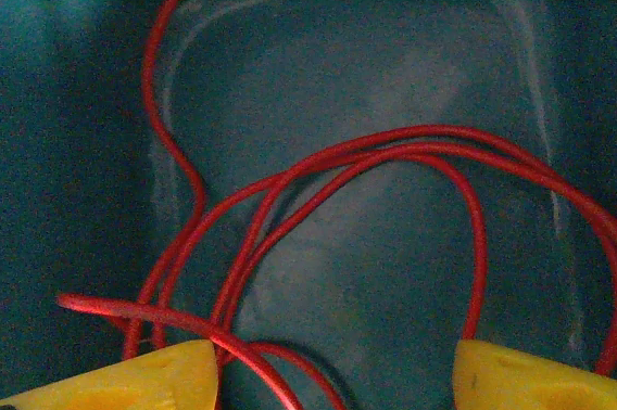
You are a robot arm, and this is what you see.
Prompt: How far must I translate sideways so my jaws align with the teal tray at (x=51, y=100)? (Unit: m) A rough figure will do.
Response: I'd say 0.08m left.

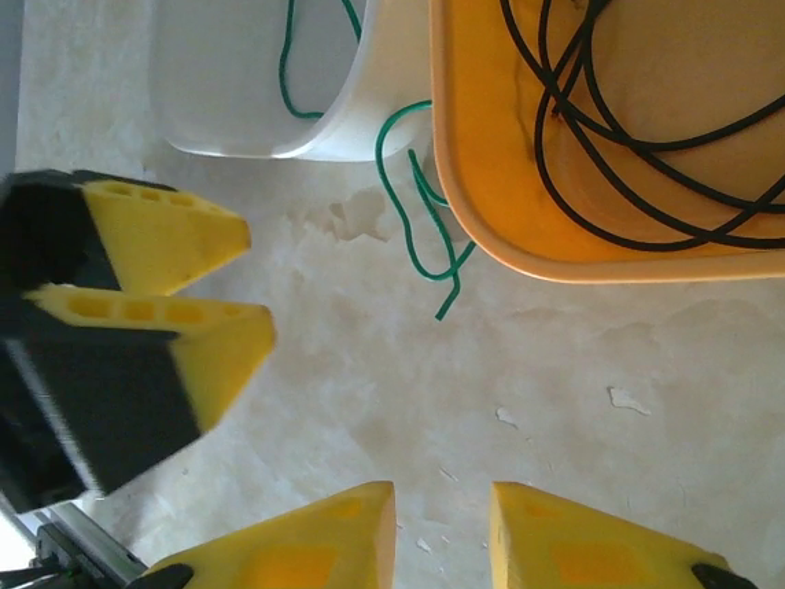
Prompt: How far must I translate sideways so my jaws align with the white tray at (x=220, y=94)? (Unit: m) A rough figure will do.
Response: I'd say 0.13m left.

